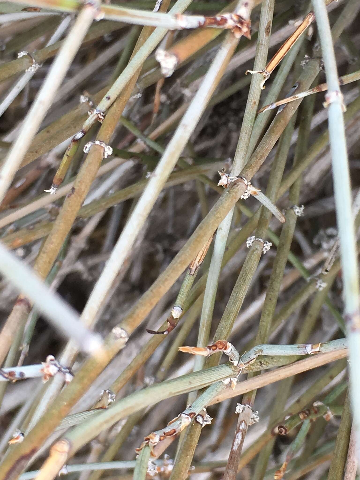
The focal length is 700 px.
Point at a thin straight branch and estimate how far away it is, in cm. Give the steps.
Position in the image: (190, 385)
Endpoints: (63, 438), (345, 348)
Size in the image = sqrt((345 - 63)^2 + (438 - 348)^2) = 296 px
Real size ≈ 5.1 cm
Depth = focal length * real size / size in the image = 700 * 5.1 / 296 = 12.1 cm
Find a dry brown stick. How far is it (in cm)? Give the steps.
Position in the image: (280, 374)
Endpoints: (208, 404), (347, 349)
Size in the image = sqrt((347 - 208)^2 + (404 - 349)^2) = 149 px
Real size ≈ 2.9 cm
Depth = focal length * real size / size in the image = 700 * 2.9 / 149 = 13.6 cm
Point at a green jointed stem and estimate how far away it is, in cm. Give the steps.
Position in the image: (342, 443)
Endpoints: (335, 479), (350, 388)
Size in the image = sqrt((350 - 335)^2 + (479 - 388)^2) = 92 px
Real size ≈ 1.9 cm
Depth = focal length * real size / size in the image = 700 * 1.9 / 92 = 14.5 cm
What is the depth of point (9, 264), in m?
0.096
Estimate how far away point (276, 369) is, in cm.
13.9
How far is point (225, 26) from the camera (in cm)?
11.4
